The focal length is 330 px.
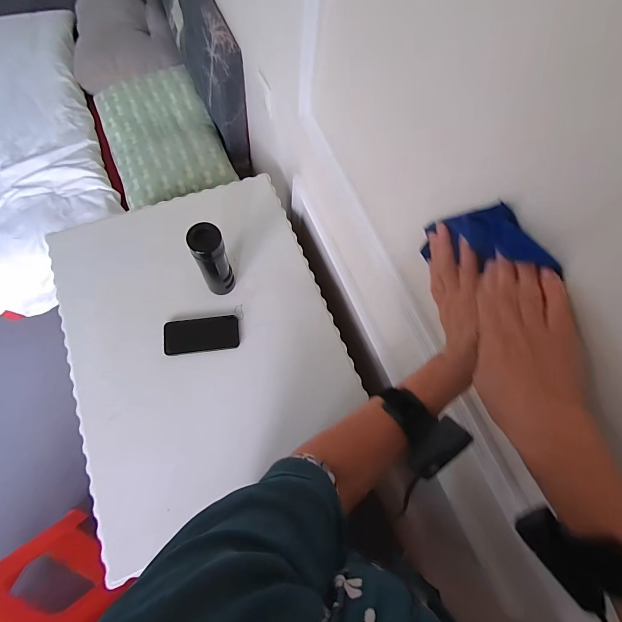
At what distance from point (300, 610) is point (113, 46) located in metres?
1.81

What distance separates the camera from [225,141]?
1211 mm

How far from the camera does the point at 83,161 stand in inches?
47.25

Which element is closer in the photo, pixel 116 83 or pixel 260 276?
pixel 260 276

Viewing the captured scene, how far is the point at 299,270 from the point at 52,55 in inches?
56.74

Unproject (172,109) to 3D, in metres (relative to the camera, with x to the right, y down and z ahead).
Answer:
(-0.531, -0.768, 1.255)

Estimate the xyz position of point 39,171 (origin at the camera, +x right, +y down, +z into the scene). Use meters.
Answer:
(-1.001, -0.515, 1.199)

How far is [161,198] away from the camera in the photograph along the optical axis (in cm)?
113.4

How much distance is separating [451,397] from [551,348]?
12.1 centimetres

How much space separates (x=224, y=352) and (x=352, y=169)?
0.48m

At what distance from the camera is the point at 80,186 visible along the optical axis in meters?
1.15

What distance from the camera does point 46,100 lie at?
123.1cm

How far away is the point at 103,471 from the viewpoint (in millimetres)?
719

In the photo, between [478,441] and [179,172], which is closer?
[478,441]

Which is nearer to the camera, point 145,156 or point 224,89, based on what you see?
point 224,89

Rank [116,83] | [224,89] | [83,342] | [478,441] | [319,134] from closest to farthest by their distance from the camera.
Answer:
[478,441] < [319,134] < [83,342] < [224,89] < [116,83]

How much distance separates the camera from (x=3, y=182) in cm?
115.2

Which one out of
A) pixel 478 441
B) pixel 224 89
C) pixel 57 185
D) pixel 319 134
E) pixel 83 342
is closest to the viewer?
pixel 478 441

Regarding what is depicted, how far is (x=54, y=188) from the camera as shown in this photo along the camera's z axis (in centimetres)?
114.3

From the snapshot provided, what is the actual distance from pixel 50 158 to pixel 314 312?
1.19m

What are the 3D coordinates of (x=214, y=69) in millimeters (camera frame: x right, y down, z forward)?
(-302, -753, 1030)

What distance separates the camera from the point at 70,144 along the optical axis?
1234mm

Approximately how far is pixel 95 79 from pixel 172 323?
1.20m
